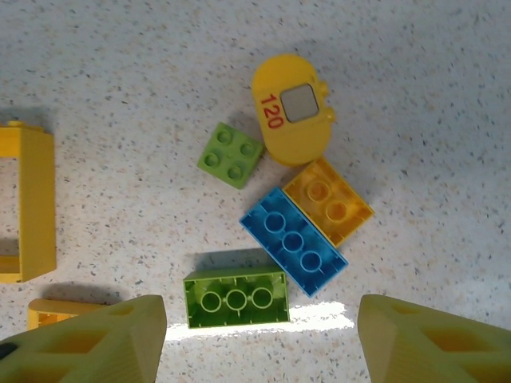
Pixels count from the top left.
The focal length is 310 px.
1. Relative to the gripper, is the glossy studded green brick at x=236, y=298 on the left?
Yes.
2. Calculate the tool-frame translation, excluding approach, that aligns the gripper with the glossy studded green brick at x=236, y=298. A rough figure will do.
Left: 1 cm; down: 7 cm.
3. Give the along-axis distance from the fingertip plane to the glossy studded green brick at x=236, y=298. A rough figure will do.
Roughly 8 cm.
